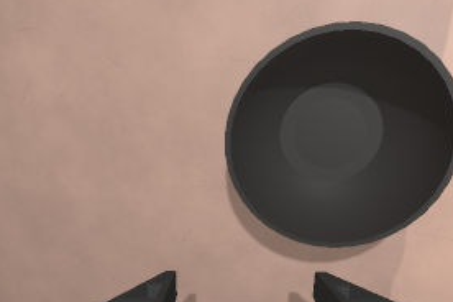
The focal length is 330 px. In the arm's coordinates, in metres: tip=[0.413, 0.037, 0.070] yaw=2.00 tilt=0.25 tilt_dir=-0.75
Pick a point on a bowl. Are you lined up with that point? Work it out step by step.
Bowl: pixel (343, 135)
Where the gripper would land: (266, 211)
Offset right in the image ≈ 0.042 m
Offset up in the image ≈ 0.053 m
Image right, in the arm's axes = (cos(yaw), sin(yaw)) = (cos(2.00), sin(2.00)) = (-0.416, 0.909)
Image up, in the arm's axes = (-sin(yaw), cos(yaw)) = (-0.909, -0.416)
Move = offset right × image right + offset up × image up = 0.042 × (-0.416, 0.909) + 0.053 × (-0.909, -0.416) = (-0.066, 0.016) m
Target = tip + move = (0.413, 0.037) + (-0.066, 0.016) = (0.347, 0.053) m
Length of the move = √((-0.066)² + 0.016²) = 0.068 m
Lined up (within 0.02 m)? 0.068 ≥ 0.02, so no
